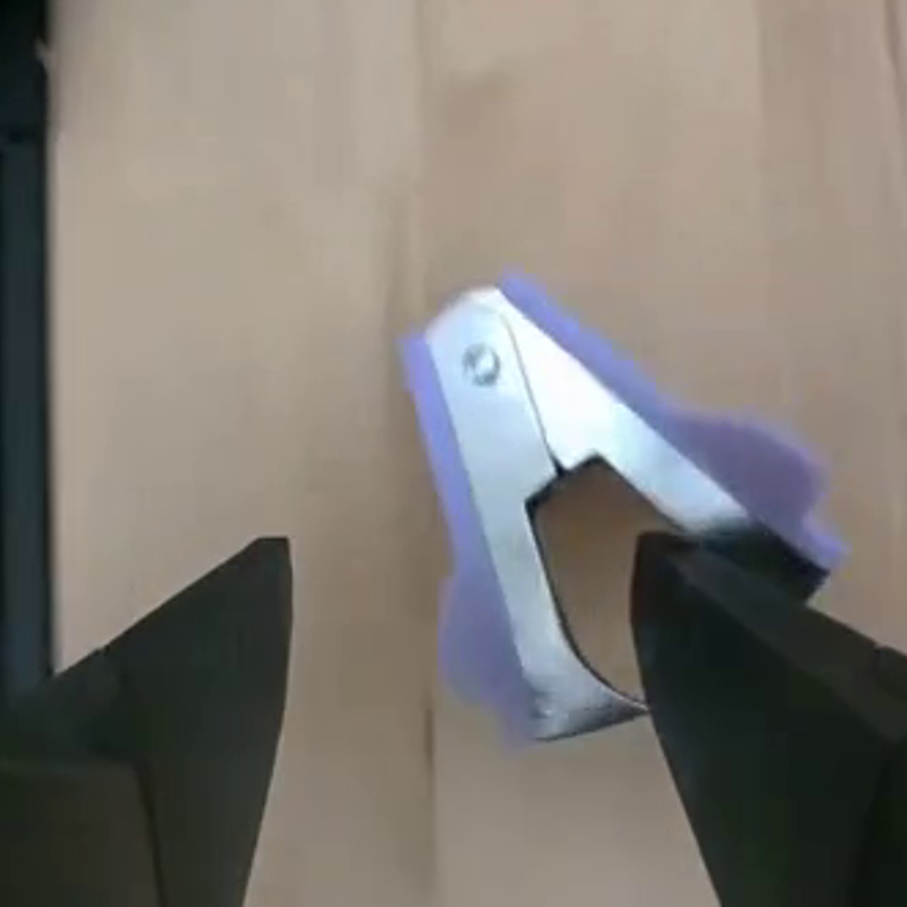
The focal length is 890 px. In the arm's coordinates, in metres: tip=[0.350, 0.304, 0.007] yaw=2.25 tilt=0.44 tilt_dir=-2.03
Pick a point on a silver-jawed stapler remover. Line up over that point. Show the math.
Silver-jawed stapler remover: at (536, 400)
Where the gripper would land: (477, 566)
Offset right in the image: about 0.008 m
Offset up in the image: about 0.021 m
Image right, in the arm's axes = (cos(yaw), sin(yaw)) = (cos(2.25), sin(2.25)) = (-0.628, 0.778)
Image up, in the arm's axes = (-sin(yaw), cos(yaw)) = (-0.778, -0.628)
Move = offset right * image right + offset up * image up = 0.008 * (-0.628, 0.778) + 0.021 * (-0.778, -0.628) = (-0.021, -0.007) m
Goal = tip + move = (0.350, 0.304) + (-0.021, -0.007) = (0.329, 0.297) m
Distance to move = sqrt((-0.021)^2 + (-0.007)^2) = 0.022 m
Already lined up (within 0.02 m)? 0.022 >= 0.02, so no
